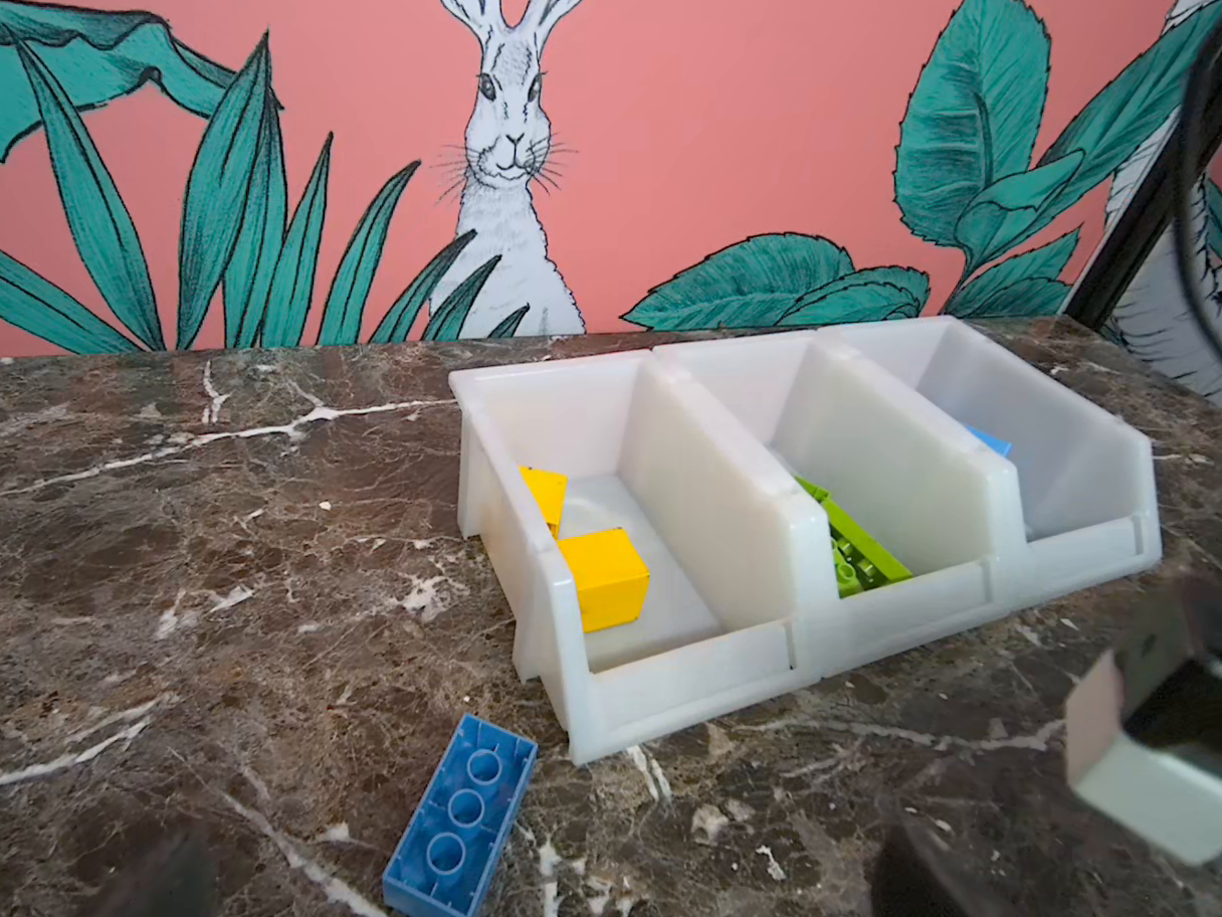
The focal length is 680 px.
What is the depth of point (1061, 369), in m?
0.609
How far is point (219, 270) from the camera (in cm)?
49.5
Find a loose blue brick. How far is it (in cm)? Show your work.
Position in the image: (461, 824)
Endpoints: (417, 806), (505, 846)
Size in pixels = √((505 - 417)² + (846 - 806)²) = 97 px
Actual size ≈ 3.4 cm
Depth = focal length × actual size / size in pixels = 680 × 3.4 / 97 = 23.8 cm
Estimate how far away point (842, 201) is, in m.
0.607
